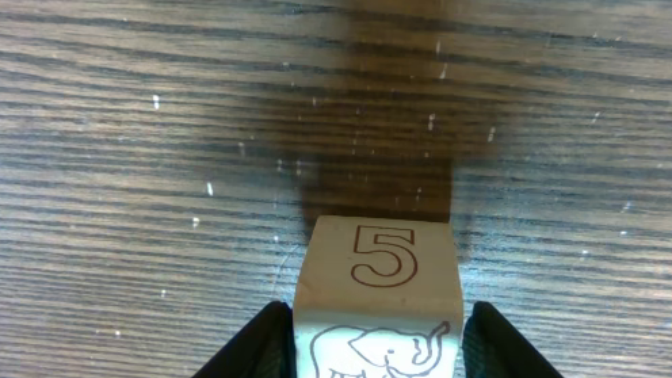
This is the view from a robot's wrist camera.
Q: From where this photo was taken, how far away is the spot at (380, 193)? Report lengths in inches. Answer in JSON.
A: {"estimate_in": 4.0}
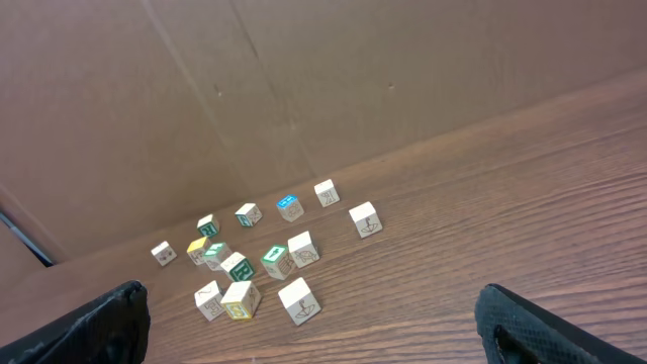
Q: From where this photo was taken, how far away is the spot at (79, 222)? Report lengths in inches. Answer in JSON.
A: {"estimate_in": 32.6}
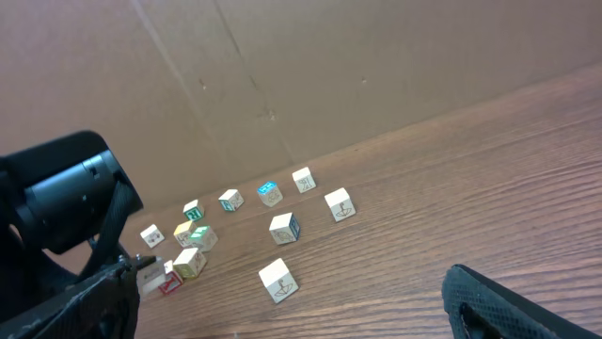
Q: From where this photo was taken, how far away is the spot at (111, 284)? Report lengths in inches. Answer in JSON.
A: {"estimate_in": 3.2}
